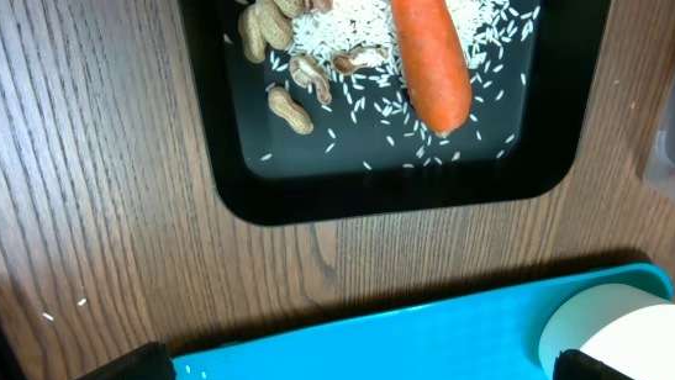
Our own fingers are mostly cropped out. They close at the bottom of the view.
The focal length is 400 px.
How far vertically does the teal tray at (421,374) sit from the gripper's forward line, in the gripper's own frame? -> down by 179 millimeters
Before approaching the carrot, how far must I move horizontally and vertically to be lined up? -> right by 32 millimeters, up by 61 millimeters
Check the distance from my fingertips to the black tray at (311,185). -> 148 millimeters
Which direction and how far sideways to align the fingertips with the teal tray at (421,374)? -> right by 46 millimeters
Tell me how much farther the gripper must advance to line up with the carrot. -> 132 millimeters
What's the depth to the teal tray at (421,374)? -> 322 millimeters
